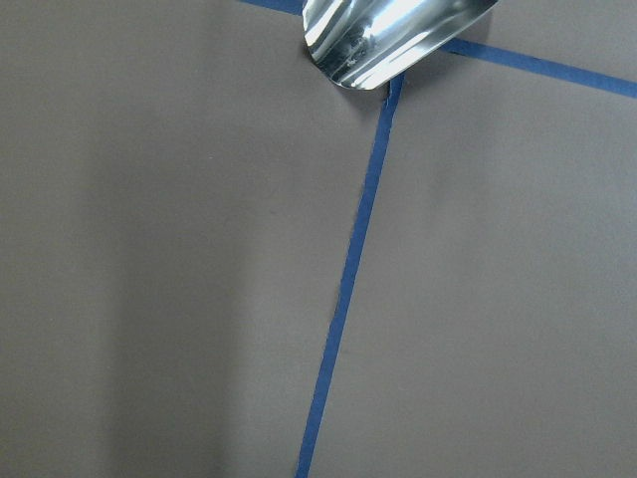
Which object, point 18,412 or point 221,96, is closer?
point 221,96

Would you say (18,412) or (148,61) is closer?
(148,61)

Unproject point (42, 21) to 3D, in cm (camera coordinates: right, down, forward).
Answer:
(-18.5, -14.4, 30.5)

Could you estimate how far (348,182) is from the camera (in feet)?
1.05

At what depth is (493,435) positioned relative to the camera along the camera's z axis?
0.34 meters

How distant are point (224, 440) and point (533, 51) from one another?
1.157 feet

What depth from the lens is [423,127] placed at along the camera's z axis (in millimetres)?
317

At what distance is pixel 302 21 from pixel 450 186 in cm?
15.1

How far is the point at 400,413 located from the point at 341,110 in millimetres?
224

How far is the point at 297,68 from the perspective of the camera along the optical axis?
31.2 cm

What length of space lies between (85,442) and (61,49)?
27.9cm

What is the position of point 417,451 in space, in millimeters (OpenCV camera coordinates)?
(73, 160, 344)

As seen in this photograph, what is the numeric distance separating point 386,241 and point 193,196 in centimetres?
13.9

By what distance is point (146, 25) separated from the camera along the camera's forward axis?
1.006ft

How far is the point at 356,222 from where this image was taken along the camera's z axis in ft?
1.06

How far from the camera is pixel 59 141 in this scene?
314mm

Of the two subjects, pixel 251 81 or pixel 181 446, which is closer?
pixel 251 81

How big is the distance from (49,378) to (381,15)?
340 mm

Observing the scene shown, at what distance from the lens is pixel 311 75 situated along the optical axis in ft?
1.02

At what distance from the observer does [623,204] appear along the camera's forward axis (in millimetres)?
326

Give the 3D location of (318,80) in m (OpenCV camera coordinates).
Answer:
(-0.001, -0.107, 0.313)
